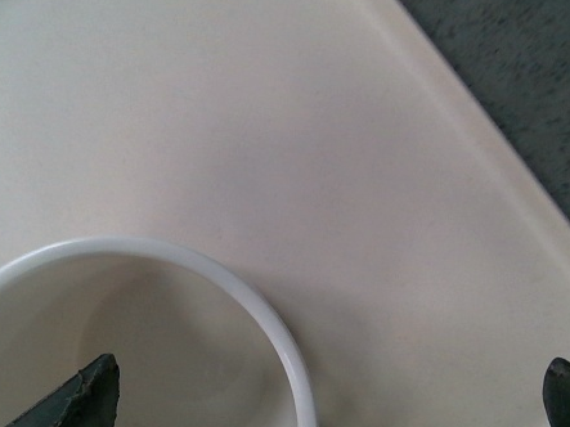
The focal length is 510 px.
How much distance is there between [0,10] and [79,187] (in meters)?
0.075

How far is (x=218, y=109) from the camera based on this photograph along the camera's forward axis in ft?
0.674

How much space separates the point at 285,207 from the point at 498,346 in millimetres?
103

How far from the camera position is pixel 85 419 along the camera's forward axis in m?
0.081

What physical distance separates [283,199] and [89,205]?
7.5 centimetres

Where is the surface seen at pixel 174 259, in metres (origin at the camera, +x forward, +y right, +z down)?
(0.113, -0.024, 0.010)

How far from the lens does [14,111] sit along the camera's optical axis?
20.1 centimetres

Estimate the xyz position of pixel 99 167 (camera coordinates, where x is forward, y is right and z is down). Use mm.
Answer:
(201, -72, -17)

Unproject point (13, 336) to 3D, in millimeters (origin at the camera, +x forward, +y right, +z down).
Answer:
(129, -70, 32)

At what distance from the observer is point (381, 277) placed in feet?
0.663

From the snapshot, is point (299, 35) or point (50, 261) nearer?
point (50, 261)

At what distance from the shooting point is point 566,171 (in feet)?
0.695

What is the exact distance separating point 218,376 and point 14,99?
13.3 centimetres

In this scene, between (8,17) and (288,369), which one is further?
(8,17)

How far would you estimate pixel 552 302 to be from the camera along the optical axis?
204 millimetres

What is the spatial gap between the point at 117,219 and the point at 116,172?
0.71 inches

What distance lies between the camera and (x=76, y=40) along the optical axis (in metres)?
0.205

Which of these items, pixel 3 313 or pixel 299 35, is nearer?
pixel 3 313

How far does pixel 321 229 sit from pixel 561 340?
0.108 metres

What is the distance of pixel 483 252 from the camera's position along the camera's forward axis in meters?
0.205

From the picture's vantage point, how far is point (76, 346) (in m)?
0.187
